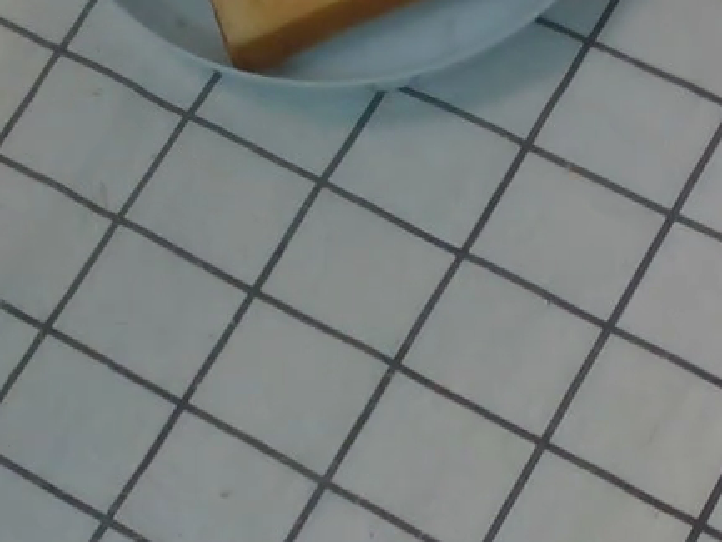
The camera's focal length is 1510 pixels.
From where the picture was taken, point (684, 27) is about forty-seven centimetres away.
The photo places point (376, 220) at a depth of forty-five centimetres.
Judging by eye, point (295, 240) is forty-five centimetres from the camera.
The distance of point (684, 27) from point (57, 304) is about twenty-one centimetres.
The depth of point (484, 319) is forty-four centimetres.
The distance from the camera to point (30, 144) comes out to forty-seven centimetres.
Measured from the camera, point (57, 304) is forty-five centimetres away.
